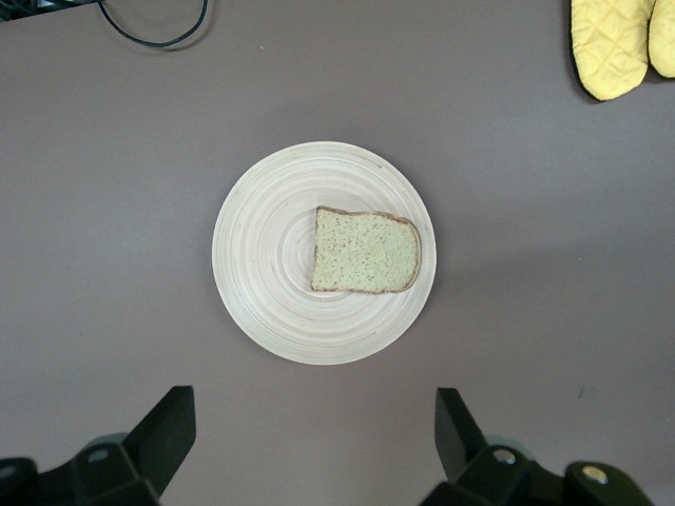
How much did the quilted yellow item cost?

The photo can't tell us its price.

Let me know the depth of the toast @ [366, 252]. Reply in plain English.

Approximately 55.2 cm.

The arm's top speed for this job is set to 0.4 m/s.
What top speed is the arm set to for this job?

The arm's top speed is set to 0.4 m/s.

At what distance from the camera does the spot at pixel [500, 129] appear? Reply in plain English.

Around 57.7 cm.

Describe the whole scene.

A slice of bread lies on a round, pale plate with a ring pattern, in the middle of a plain grey surface. Two black gripper parts reach in from the bottom corners. A quilted yellow item is partly visible at the top right, and a dark cable loops in at the top left.

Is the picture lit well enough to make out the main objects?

Yes, the light is soft and even, and the main objects are clear.

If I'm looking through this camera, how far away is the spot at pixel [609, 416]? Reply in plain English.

61.6 cm or so.

